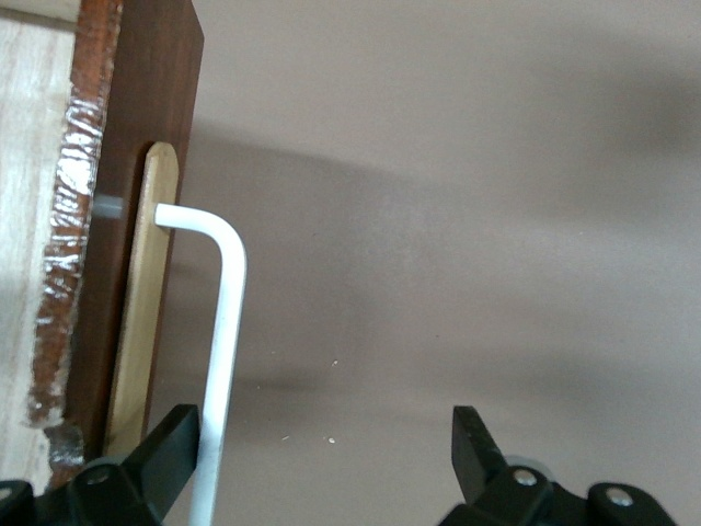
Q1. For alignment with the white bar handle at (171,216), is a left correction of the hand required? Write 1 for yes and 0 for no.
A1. 1

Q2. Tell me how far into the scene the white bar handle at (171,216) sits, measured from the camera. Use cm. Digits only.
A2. 14.3

